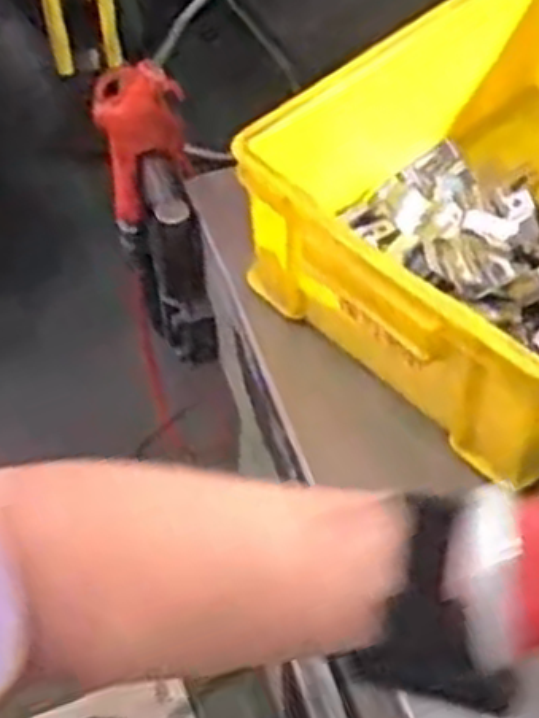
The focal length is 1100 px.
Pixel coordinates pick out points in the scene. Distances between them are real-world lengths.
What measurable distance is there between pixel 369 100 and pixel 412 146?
0.075m

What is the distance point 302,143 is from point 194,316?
207mm

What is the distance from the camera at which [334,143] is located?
746mm

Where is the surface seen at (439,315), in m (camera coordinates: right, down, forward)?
(0.094, -0.024, 0.602)

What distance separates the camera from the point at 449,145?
33.28 inches

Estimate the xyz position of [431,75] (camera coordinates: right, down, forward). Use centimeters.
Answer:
(11.5, -19.9, 78.4)

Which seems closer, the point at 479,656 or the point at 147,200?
the point at 479,656

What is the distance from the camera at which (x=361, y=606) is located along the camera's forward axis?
14.89 inches

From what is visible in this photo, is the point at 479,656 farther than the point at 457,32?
No

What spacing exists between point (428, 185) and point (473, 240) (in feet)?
0.277

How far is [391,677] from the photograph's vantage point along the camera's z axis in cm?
43.5

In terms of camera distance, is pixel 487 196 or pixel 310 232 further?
pixel 487 196

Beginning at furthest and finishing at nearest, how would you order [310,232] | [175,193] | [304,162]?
1. [175,193]
2. [304,162]
3. [310,232]

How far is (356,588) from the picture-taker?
1.236 feet

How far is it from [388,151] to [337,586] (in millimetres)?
478

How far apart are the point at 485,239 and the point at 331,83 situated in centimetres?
14.5

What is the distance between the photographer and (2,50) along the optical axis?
2.067 metres

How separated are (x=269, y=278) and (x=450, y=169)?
175 millimetres

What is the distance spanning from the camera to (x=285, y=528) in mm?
396

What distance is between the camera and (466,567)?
0.373 metres

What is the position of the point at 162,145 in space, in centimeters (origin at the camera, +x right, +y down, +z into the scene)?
(-8.4, -16.8, 88.6)

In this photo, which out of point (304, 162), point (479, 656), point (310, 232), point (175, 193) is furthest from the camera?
point (175, 193)

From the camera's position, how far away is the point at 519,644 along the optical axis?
14.43 inches
